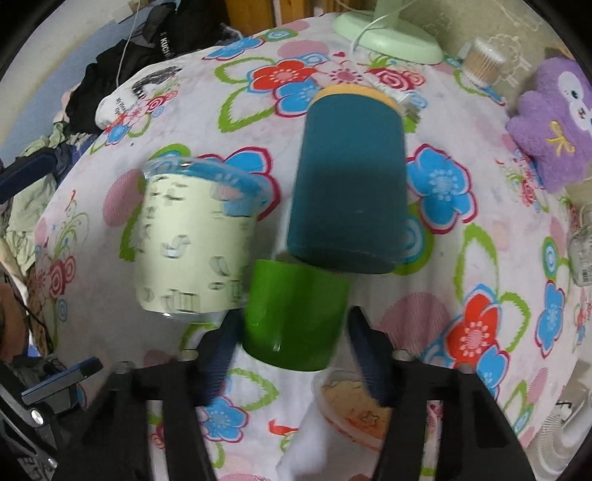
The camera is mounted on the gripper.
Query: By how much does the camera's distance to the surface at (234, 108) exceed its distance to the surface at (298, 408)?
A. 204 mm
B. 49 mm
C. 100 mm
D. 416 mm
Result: B
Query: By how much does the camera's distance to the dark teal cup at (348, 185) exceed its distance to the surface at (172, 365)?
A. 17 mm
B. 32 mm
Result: B
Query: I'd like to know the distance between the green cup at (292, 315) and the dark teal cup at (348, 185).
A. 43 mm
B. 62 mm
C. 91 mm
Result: B
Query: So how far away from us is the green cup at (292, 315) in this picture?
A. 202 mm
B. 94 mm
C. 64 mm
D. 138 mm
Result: B
